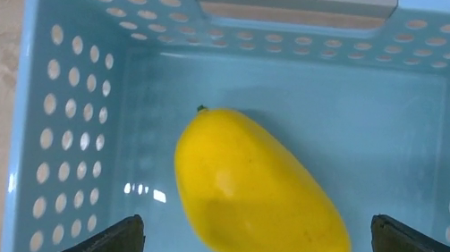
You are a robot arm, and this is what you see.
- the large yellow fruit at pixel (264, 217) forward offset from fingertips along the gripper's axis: 0.021 metres.
